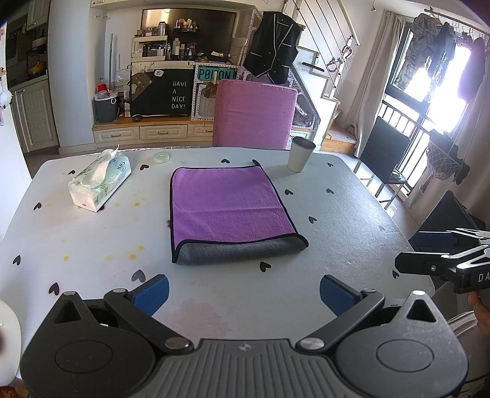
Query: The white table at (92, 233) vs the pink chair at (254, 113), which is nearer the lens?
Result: The white table
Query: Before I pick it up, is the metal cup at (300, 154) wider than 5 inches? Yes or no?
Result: No
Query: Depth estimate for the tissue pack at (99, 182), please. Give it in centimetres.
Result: ~46.0 centimetres
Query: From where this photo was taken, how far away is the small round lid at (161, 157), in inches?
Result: ~25.5 inches
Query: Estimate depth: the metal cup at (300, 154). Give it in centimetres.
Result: ~68.8 centimetres
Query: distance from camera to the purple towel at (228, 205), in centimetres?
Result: ~56.5 centimetres
